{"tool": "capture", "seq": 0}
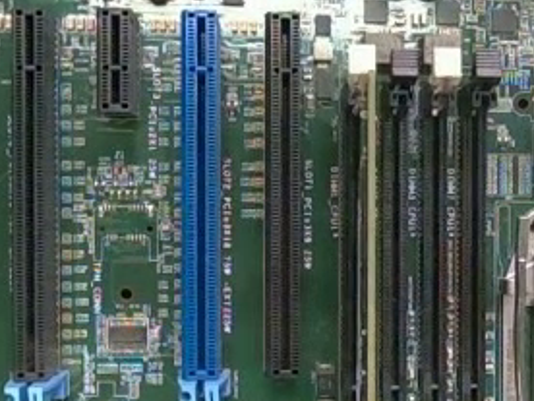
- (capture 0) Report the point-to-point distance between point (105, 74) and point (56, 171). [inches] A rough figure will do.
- Roughly 1 inch
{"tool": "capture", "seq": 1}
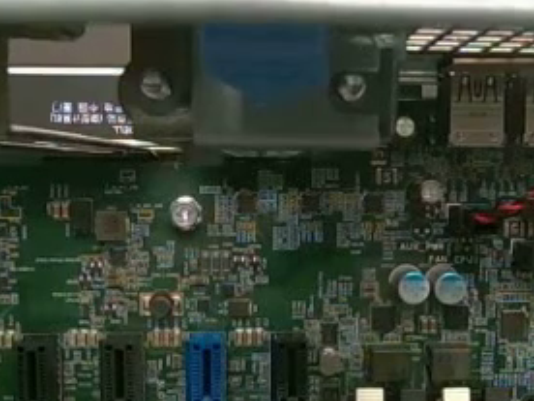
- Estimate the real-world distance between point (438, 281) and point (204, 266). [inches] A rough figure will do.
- Roughly 2 inches
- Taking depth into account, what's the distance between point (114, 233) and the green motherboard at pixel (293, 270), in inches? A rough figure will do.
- Roughly 2 inches
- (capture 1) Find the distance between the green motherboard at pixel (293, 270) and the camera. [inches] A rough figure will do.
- Roughly 8 inches
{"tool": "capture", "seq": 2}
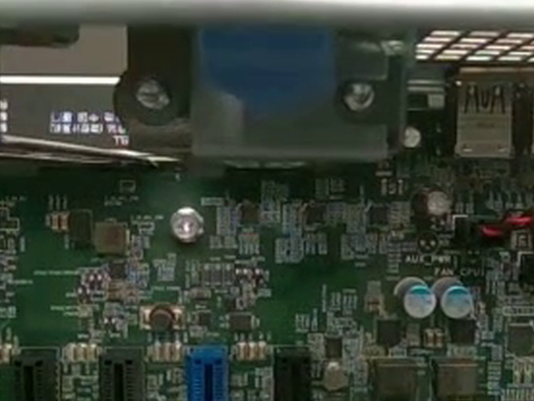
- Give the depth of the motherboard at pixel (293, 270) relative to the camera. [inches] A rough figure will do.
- Roughly 7 inches
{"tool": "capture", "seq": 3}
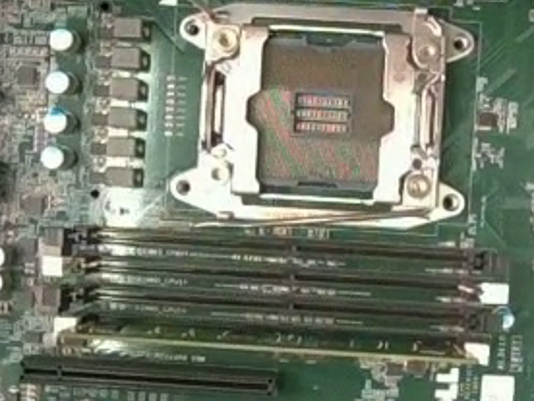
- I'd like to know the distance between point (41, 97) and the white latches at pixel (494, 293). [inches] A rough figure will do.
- Roughly 7 inches
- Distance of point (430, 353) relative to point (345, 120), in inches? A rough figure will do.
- Roughly 3 inches
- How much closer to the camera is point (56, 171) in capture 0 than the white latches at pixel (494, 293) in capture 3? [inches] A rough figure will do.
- 2 inches
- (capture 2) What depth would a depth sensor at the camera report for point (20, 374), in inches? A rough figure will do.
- Roughly 7 inches
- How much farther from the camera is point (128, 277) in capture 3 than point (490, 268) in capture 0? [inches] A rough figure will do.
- 3 inches
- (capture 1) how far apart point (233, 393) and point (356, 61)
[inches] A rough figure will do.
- Roughly 5 inches
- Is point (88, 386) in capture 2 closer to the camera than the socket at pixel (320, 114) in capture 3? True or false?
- True
